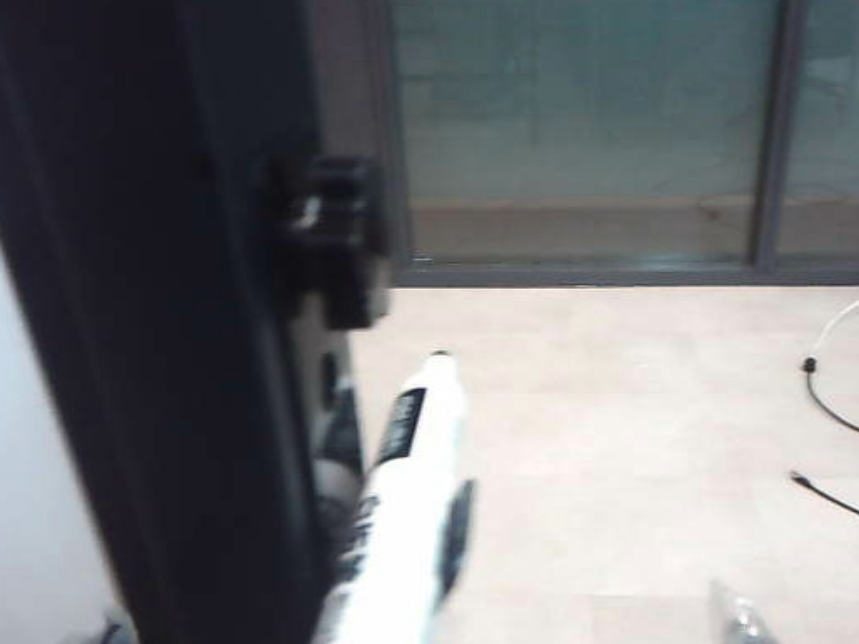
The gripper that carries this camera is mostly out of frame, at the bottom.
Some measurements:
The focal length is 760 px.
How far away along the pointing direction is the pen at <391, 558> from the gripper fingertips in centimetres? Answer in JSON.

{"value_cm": 1.6}

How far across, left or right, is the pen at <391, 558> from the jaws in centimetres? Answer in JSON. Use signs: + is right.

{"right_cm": -0.7}

